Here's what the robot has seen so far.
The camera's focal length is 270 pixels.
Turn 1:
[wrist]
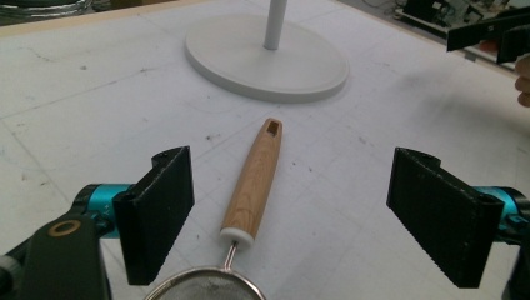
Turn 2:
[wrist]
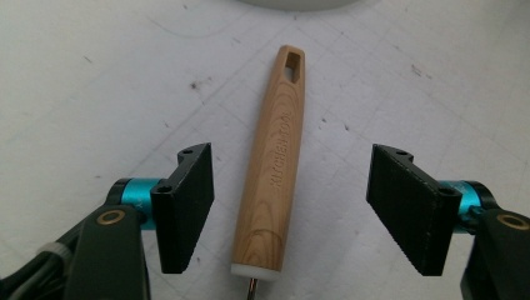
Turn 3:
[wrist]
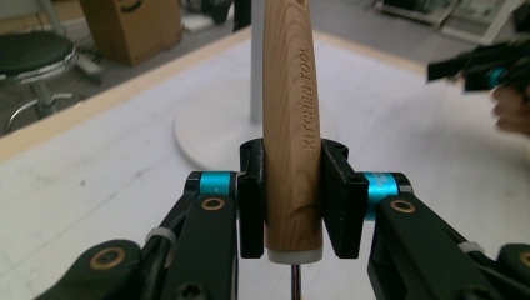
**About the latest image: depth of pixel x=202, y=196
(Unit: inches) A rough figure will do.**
3

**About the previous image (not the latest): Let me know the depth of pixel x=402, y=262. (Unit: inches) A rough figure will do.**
5

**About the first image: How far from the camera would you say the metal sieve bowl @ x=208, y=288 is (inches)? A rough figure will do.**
6

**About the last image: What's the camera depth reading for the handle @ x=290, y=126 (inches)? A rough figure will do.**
3

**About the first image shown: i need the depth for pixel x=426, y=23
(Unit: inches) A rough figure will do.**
103

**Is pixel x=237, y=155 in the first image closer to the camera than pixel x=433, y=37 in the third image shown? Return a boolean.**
True

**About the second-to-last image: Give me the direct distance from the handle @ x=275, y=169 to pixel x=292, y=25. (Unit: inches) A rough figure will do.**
4

